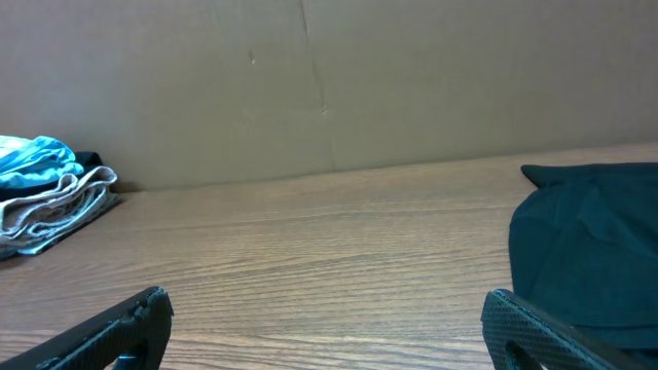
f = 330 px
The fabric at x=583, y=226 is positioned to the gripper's right.
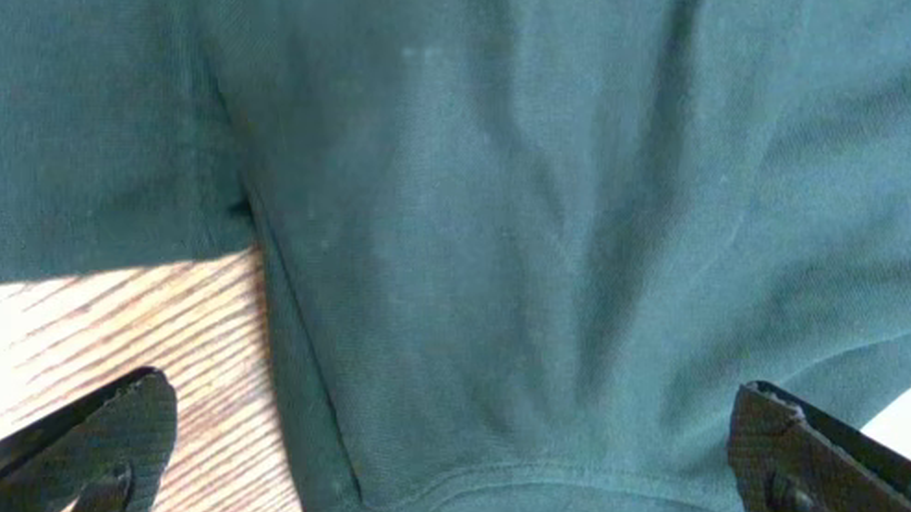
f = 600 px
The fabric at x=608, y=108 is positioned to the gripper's right.
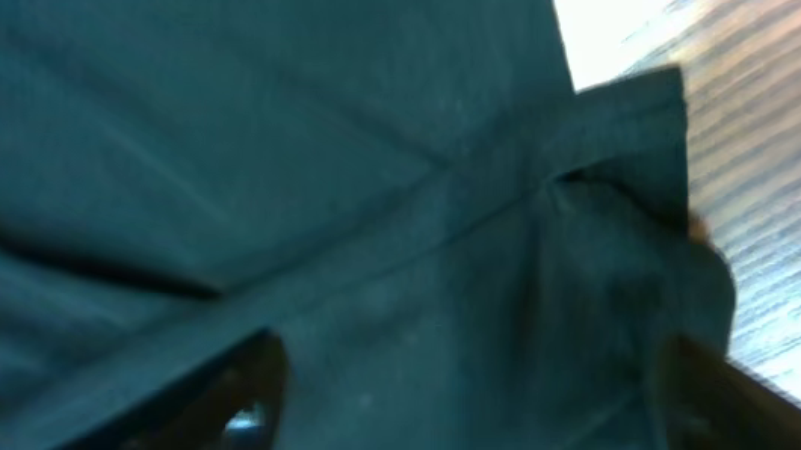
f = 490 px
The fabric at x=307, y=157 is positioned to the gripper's left.
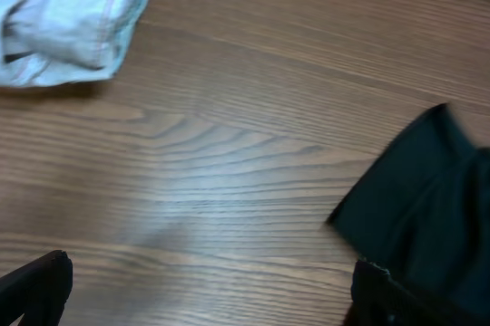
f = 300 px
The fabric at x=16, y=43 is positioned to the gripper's left.
